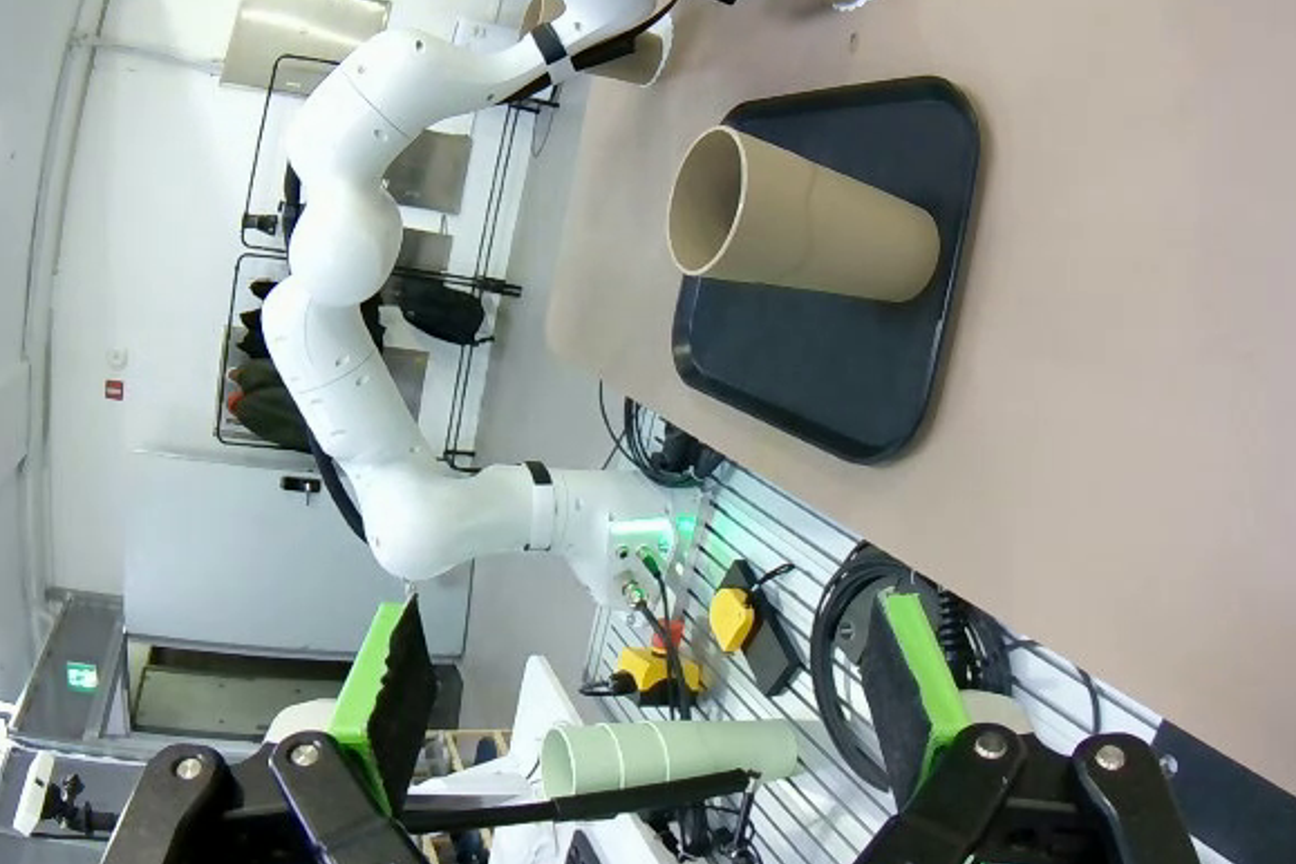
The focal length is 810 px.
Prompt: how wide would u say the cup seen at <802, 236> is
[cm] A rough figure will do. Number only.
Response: 7

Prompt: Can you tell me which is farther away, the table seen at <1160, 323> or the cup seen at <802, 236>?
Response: cup

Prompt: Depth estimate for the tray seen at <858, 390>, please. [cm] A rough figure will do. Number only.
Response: 55

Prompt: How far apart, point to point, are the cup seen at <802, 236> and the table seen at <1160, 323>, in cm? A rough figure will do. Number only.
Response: 20

